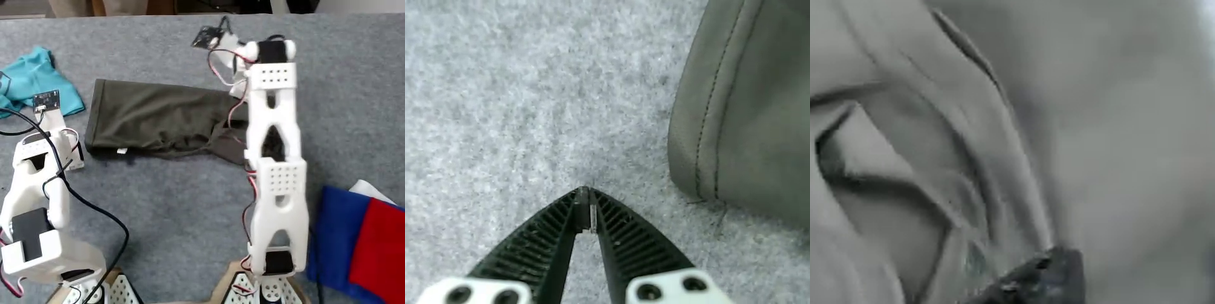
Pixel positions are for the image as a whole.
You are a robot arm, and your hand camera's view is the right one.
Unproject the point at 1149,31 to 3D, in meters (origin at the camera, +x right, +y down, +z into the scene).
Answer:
(0.038, -0.034, 0.192)

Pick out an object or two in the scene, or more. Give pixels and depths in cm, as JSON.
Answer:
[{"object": "rumpled olive shirt", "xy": [923, 143], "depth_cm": 19.5}]

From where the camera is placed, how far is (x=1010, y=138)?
0.193 m

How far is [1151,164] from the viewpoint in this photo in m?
0.203

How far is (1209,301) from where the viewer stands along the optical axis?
0.215m

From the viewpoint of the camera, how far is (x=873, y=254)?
0.199 m

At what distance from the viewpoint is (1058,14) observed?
190 mm

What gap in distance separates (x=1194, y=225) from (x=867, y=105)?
102mm

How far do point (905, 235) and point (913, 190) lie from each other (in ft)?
0.045

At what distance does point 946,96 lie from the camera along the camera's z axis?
191 millimetres

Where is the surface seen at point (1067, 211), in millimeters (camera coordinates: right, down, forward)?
(16, 17, 201)

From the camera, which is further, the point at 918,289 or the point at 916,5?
the point at 918,289

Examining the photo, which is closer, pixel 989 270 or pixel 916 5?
pixel 916 5

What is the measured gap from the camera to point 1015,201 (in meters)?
0.199

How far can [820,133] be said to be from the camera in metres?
0.190

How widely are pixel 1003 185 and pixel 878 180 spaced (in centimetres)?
3.4

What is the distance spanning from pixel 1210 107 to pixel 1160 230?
0.040m
